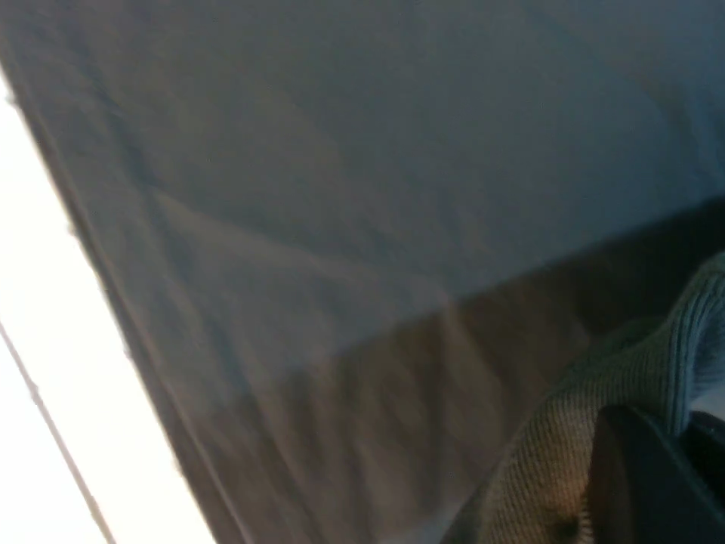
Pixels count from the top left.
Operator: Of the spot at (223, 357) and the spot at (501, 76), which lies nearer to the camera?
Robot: spot at (223, 357)
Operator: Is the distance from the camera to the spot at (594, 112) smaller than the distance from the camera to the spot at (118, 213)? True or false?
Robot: False.
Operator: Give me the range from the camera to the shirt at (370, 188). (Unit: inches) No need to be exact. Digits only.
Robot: 10
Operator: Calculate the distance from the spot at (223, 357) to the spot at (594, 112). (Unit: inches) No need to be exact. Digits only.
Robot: 7
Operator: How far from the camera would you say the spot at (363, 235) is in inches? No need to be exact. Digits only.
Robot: 9
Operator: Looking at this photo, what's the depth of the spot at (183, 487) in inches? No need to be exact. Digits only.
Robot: 9
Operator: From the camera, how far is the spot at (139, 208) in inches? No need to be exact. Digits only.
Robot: 9
